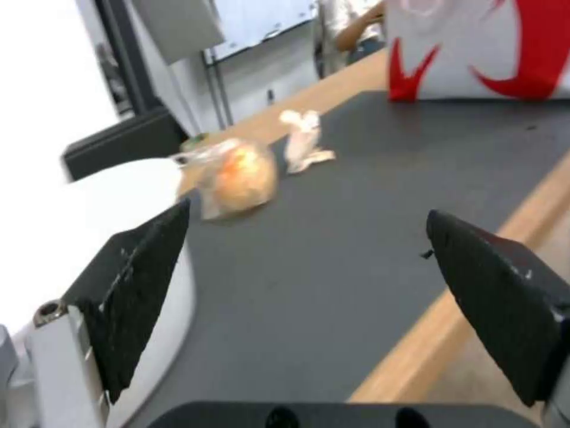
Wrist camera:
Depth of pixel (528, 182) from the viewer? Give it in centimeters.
About 26.0 cm.
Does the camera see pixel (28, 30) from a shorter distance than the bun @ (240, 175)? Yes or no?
no
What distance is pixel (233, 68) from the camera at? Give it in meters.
Somewhere near 3.013 m.
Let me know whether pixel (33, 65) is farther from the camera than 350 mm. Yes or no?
yes
